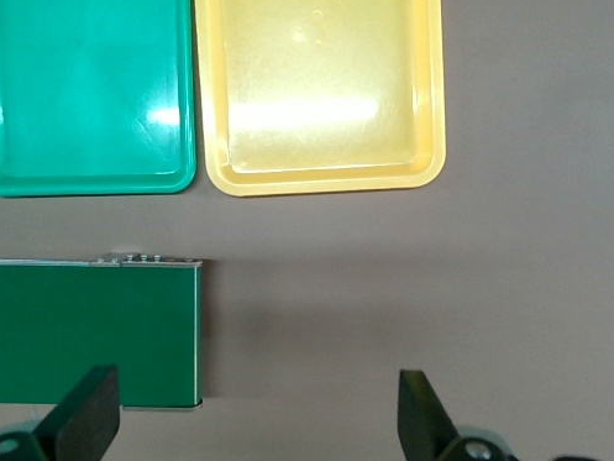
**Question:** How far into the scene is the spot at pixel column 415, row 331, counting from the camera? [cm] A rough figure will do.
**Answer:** 58 cm

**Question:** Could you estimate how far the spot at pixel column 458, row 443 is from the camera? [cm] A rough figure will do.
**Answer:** 11 cm

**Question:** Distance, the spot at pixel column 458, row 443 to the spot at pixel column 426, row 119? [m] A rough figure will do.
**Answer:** 0.47 m

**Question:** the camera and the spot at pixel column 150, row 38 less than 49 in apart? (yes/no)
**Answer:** Yes

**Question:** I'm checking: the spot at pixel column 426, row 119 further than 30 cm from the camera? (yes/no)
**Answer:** Yes

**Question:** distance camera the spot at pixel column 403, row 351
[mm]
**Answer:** 578 mm

